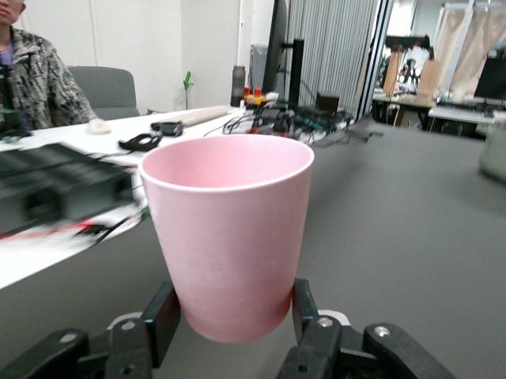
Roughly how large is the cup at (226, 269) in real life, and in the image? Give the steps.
Physical size ≈ 9.2 cm
Endpoints: (226, 136), (226, 342)
Size in pixels = 342 − 136 = 206 px
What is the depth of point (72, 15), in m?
1.88
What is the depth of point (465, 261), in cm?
43.5
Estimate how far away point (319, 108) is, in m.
1.40
